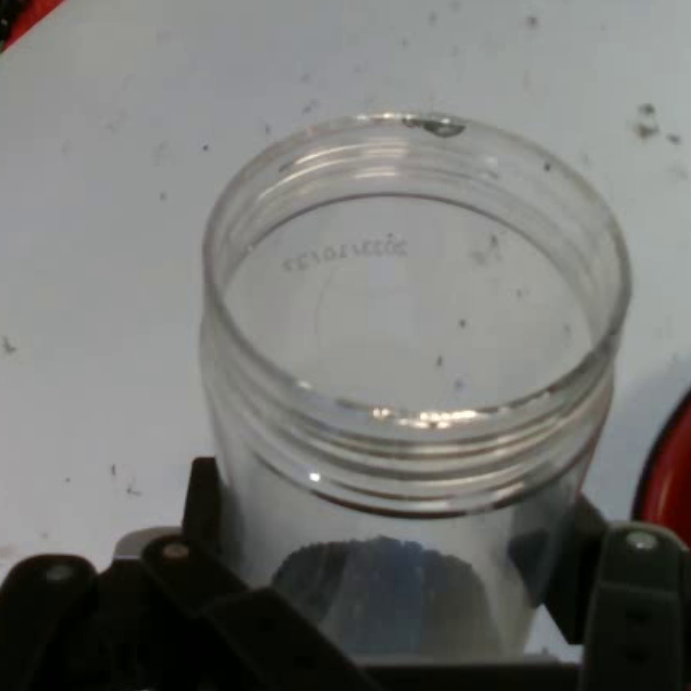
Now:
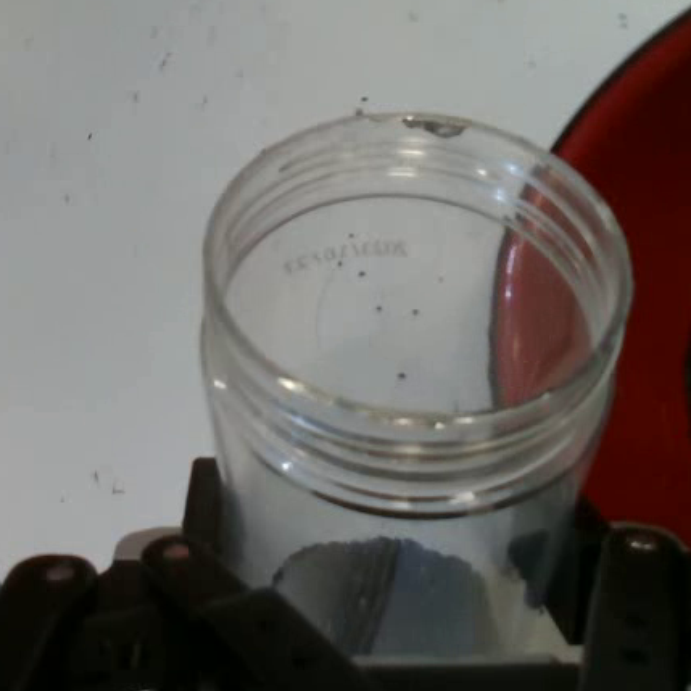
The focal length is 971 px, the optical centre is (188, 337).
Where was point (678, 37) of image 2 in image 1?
out of view
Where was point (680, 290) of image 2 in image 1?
out of view
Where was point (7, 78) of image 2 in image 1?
[130, 59]
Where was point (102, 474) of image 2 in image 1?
[119, 471]
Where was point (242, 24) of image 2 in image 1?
[402, 100]
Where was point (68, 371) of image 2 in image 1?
[111, 360]
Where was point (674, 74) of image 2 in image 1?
out of view
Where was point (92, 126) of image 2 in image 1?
[210, 137]
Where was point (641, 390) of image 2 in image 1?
out of view
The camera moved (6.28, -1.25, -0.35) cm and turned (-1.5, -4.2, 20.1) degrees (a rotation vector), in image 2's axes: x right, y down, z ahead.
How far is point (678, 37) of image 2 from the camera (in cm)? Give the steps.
Same point in image 1: out of view, so can't triangulate
Depth ≈ 22.8 cm
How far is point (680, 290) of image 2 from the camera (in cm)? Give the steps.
Same point in image 1: out of view, so can't triangulate
Depth ≈ 25.9 cm
